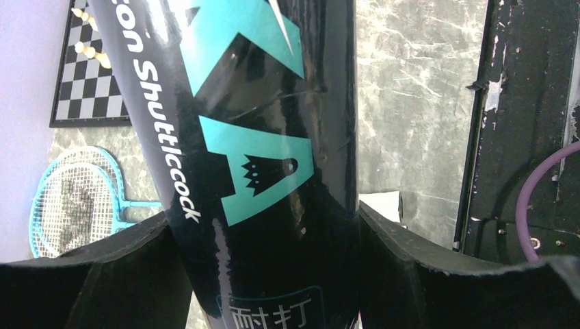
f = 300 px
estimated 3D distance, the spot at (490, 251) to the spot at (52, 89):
29 inches
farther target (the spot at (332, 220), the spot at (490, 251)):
the spot at (490, 251)
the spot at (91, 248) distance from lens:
3 inches
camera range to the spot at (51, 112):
22 inches
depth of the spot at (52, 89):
22 inches
